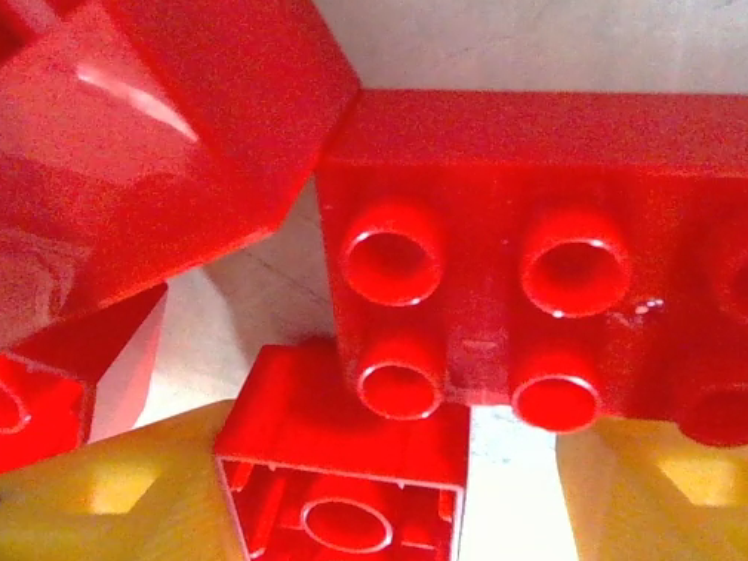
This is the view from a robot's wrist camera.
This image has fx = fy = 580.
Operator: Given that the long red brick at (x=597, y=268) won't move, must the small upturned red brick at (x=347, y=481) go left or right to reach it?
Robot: Right
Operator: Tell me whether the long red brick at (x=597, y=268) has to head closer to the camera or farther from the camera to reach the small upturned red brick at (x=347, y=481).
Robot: Farther
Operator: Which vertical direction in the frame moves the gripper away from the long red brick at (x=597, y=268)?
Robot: Down
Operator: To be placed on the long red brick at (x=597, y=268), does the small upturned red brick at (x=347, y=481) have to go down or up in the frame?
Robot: Up
